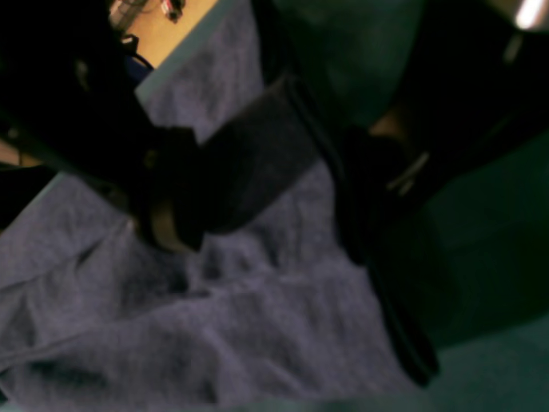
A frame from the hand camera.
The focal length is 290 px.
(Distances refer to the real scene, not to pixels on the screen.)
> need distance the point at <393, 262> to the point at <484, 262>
around 2.5 centimeters
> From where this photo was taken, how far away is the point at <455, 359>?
around 9.2 centimeters
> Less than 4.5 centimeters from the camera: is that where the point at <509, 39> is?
no
